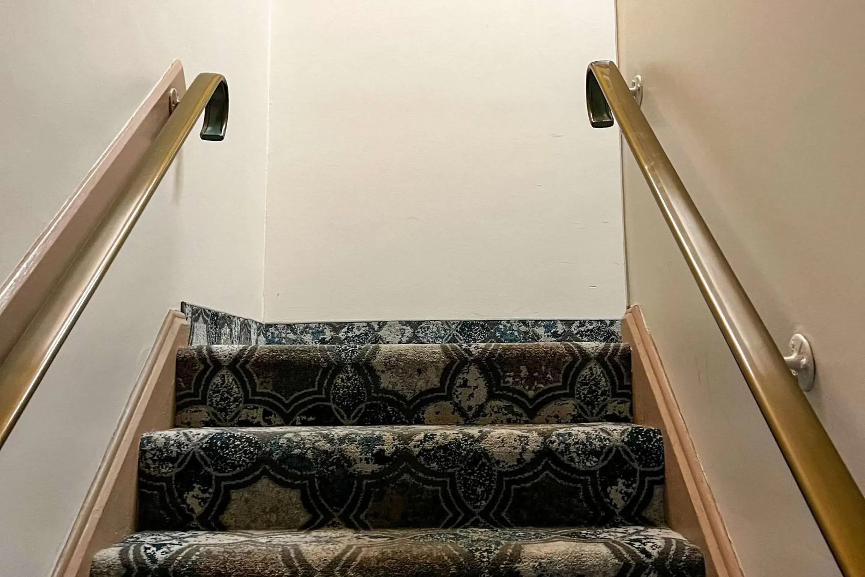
**Question:** Which is nearer to us in this shot, the surface at (803, 305) or the stair tread located at (402, 475)? Use a full sentence.
**Answer:** Of the surface at (803, 305) and the stair tread located at (402, 475), the one in front from the camera's view is the surface at (803, 305).

**Question:** How far is the surface at (107, 450) from me, looking through this camera? Use feet. Use a full sentence.
**Answer:** The distance from the camera to the surface at (107, 450) is 5.3 feet.

**Question:** what is distance between the stair tread located at (402, 475) and the surface at (52, 10)
Use feet. Use a full sentence.
**Answer:** Taking depth into account, the stair tread located at (402, 475) and the surface at (52, 10) are 3.2 feet apart.

**Question:** Does the gap between the lens and the surface at (52, 10) exceed 2 feet?
**Answer:** Yes

**Question:** What depth does the camera see the surface at (152, 358) at? Use feet. Use a full sentence.
**Answer:** The estimated depth of the surface at (152, 358) from the camera is 6.0 feet.

